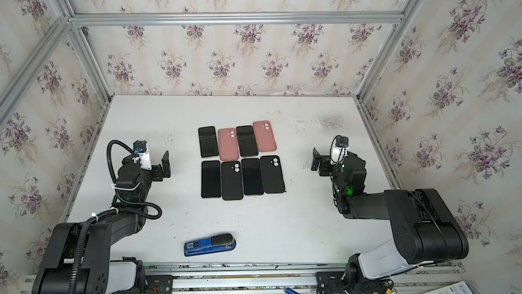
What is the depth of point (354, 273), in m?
0.665
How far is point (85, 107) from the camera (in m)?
1.109
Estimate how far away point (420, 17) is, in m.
0.944
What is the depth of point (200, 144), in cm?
105.9
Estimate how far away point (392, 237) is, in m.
0.506
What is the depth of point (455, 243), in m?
0.453
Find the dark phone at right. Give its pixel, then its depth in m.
(207, 135), 1.087 m
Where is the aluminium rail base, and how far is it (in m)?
(205, 280), 0.765 m
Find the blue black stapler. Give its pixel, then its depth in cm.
(217, 242), 78.3 cm
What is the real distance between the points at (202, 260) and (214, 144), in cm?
41.8
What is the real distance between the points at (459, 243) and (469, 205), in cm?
42.2
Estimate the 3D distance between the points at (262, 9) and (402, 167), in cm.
80.7
